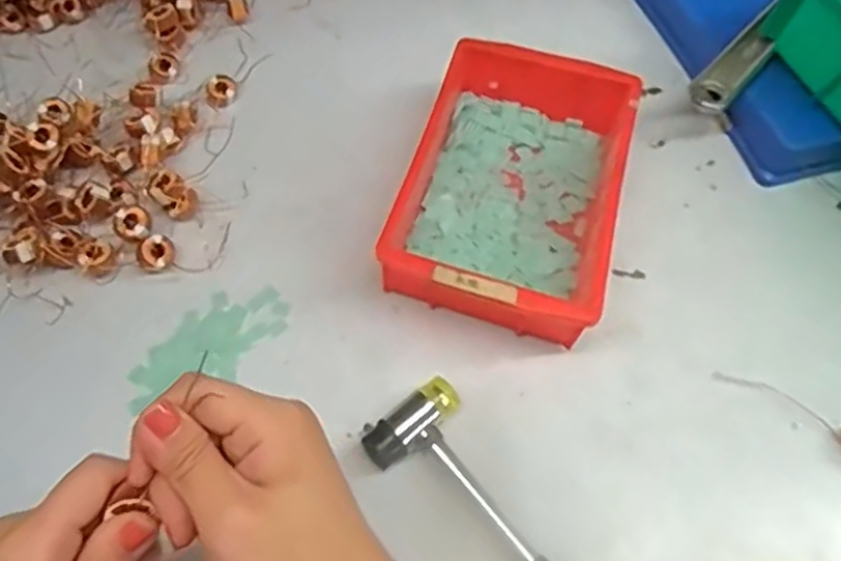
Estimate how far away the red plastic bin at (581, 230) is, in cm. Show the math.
Opposite edges: (558, 54), (476, 318)
True span ≈ 19.0 cm
Span in the image = √((558 - 476)² + (318 - 54)²) = 276 px
Focal length ≈ 680 px
Distance = focal length · true span / span in the image = 680 · 19.0 / 276 = 46.8 cm
